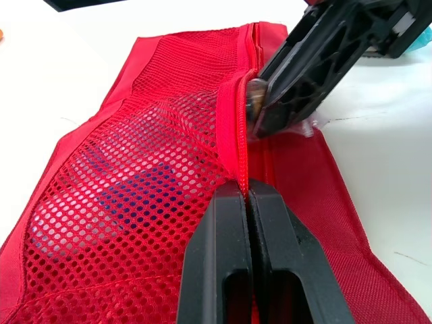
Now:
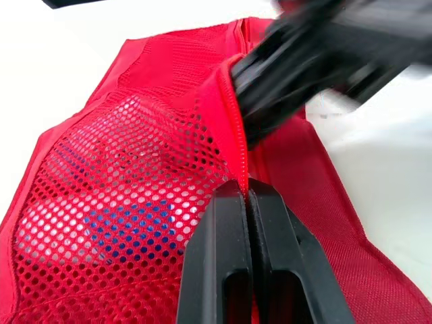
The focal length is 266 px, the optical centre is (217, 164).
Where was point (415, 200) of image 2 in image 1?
[423, 164]
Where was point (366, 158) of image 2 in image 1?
[379, 132]
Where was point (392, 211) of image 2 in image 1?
[402, 173]
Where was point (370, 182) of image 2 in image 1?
[383, 150]
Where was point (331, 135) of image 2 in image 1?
[347, 113]
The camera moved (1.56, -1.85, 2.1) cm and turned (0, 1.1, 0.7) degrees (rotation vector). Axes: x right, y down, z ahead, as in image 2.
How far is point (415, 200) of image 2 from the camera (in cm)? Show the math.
Same point in image 1: (423, 164)
Lens distortion: small
With the camera's turn undone = (423, 164) rotated by (0, -1.1, -0.7) degrees = (415, 162)
Shift in y = 162 − 200 = -38 px
Pixels from centre = 162 − 164 = -2 px
Depth = (focal length × move down − pixels from centre × move ahead) ÷ shift = (266 × (-1.85) − (-2) × 2.1) ÷ (-38) = (-492.1 − (-4.2)) ÷ (-38) = -487.9 ÷ (-38) = 12.8 cm
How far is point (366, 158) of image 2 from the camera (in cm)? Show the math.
Same point in image 1: (379, 132)
Lens distortion: small
With the camera's turn undone = (379, 132) rotated by (0, -1.1, -0.7) degrees = (372, 130)
Shift in y = 130 − 158 = -28 px
Pixels from centre = 130 − 164 = -34 px
Depth = (focal length × move down − pixels from centre × move ahead) ÷ shift = (266 × (-1.85) − (-34) × 2.1) ÷ (-28) = (-492.1 − (-71.4)) ÷ (-28) = -420.7 ÷ (-28) = 15.0 cm
